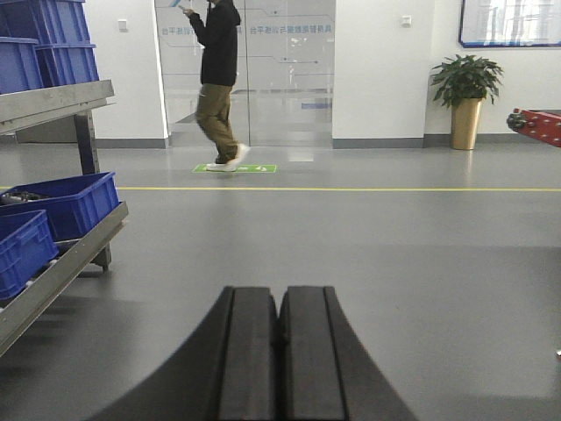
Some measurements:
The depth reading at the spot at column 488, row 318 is 1.69 meters.
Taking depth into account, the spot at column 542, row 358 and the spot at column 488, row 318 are 0.25 meters apart.
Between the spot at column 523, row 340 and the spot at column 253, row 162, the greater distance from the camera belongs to the spot at column 253, row 162.
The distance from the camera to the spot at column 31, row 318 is 1.25 meters.
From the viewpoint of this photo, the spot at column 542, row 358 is 1.46 meters away.
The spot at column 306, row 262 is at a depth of 2.16 meters.
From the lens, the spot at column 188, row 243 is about 2.42 meters away.
